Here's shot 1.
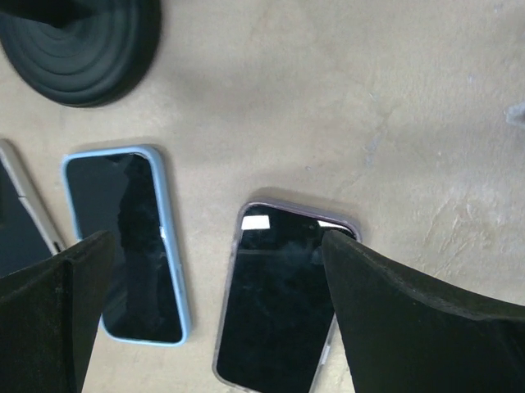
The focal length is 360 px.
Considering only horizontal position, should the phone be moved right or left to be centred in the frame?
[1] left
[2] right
[2]
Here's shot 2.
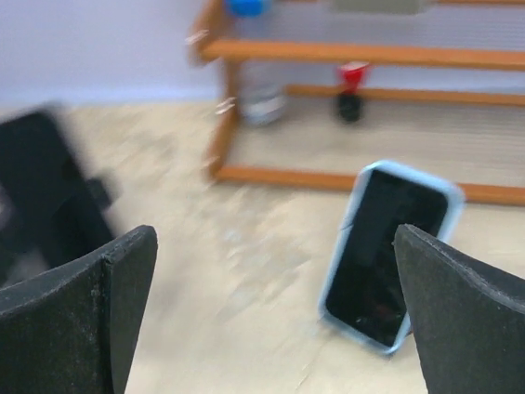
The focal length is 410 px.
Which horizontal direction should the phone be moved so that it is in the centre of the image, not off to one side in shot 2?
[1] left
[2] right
[1]
